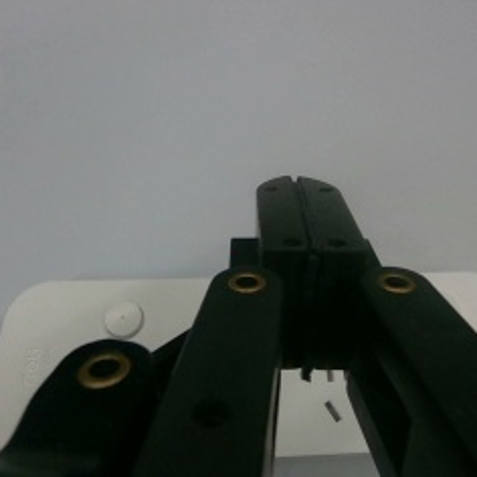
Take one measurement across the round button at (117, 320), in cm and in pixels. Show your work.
Physical span ≈ 1.5 cm
Endpoints: (104, 320), (142, 320)
Span in the image = 142 - 104 = 38 px
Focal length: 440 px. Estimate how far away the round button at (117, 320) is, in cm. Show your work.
Depth = focal length × physical span / span in the image = 440 × 1.5 / 38 = 17.4 cm
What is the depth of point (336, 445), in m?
0.15
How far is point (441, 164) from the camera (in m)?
0.25
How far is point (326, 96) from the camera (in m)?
0.28
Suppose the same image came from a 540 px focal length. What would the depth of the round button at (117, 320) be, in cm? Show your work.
Depth = focal length × physical span / span in the image = 540 × 1.5 / 38 = 21.3 cm
